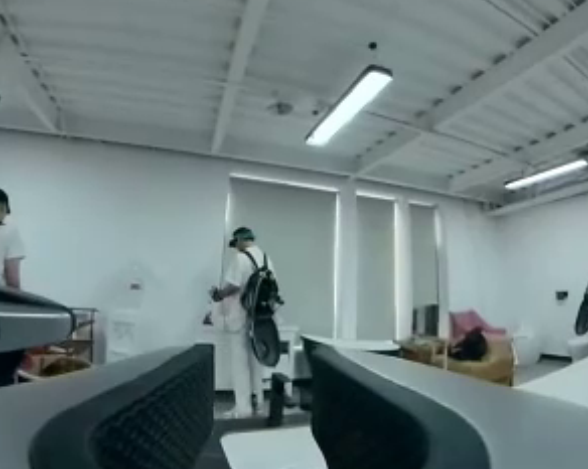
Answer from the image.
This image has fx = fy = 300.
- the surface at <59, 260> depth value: 2.8 m
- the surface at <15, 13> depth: 1.3 m
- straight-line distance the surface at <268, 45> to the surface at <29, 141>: 3.0 m
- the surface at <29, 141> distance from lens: 2.7 m
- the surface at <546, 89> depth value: 2.1 m
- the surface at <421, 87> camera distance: 2.3 m
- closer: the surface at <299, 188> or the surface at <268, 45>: The surface at <268, 45>
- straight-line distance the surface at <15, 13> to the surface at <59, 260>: 2.4 m
